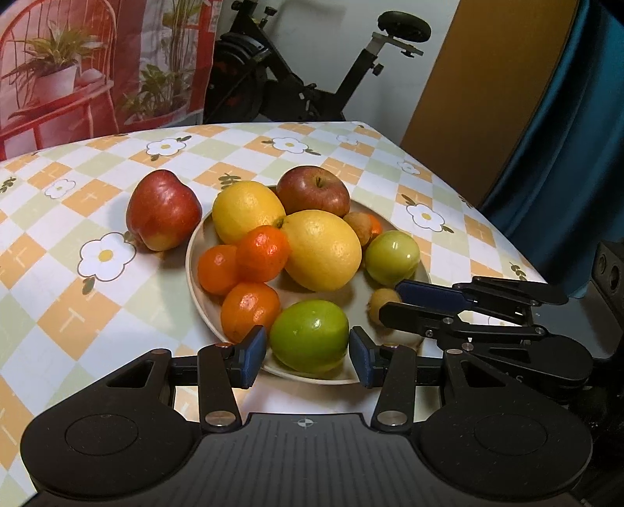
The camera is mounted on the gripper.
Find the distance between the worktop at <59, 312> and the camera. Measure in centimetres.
15.0cm
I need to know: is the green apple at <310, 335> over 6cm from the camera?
yes
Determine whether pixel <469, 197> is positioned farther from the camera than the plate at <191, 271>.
yes
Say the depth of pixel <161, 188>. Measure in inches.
7.4in
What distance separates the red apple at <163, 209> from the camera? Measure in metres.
0.186m
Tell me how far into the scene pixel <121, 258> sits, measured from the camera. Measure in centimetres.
19.9cm
